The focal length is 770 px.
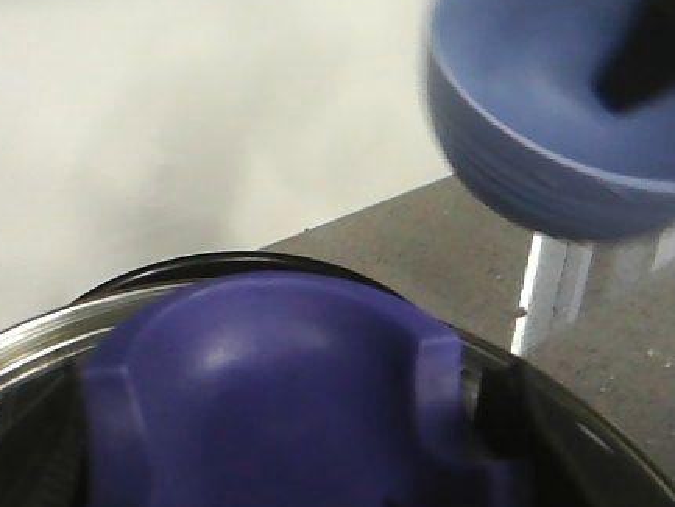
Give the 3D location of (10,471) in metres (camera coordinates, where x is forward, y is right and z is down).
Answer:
(0.088, -0.037, 0.024)

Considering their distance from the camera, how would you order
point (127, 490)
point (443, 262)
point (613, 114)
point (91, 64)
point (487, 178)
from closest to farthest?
1. point (127, 490)
2. point (487, 178)
3. point (613, 114)
4. point (91, 64)
5. point (443, 262)

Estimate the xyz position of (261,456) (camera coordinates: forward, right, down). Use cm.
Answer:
(10.8, -1.1, 2.8)

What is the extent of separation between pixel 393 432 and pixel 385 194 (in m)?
0.605

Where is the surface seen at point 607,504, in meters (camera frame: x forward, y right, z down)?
(0.089, 0.029, 0.027)

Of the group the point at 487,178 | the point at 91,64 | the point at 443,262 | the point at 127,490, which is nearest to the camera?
the point at 127,490

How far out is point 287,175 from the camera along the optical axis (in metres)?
0.615

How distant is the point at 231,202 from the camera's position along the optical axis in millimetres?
586

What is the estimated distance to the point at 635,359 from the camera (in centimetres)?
54.6

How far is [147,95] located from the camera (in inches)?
19.81

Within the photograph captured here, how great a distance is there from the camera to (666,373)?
535 mm

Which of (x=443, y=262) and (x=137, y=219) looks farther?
(x=443, y=262)

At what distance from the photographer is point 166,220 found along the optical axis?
552mm

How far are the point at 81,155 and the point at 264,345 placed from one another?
0.408 m

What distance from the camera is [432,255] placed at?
642 millimetres

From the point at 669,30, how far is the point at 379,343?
0.295m

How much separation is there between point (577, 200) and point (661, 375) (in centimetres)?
27.7

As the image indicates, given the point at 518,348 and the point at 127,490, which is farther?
the point at 518,348

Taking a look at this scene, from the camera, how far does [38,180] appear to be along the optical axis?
0.476 metres

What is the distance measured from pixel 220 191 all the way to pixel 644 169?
31.5cm

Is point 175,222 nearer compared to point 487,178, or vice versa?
point 487,178

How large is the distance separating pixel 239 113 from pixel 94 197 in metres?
0.123

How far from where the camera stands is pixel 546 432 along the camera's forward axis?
103 mm
